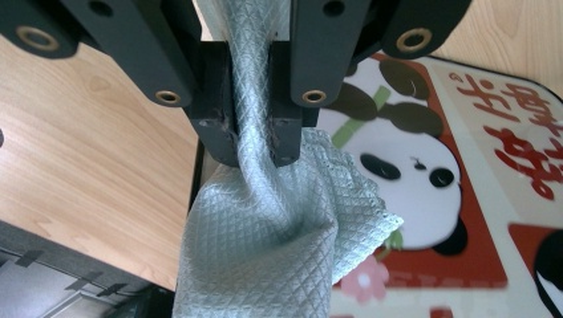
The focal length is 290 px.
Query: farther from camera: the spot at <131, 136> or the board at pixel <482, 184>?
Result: spot at <131, 136>
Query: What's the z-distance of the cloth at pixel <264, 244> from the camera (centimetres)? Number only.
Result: 9
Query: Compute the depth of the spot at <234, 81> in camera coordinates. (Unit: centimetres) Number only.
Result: 8
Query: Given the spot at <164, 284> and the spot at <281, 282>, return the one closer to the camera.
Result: spot at <281, 282>
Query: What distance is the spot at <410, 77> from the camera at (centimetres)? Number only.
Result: 20
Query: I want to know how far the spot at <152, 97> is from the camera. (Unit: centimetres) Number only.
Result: 7
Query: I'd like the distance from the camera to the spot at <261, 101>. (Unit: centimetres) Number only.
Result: 8
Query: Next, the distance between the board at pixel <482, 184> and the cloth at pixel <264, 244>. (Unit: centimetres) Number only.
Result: 13
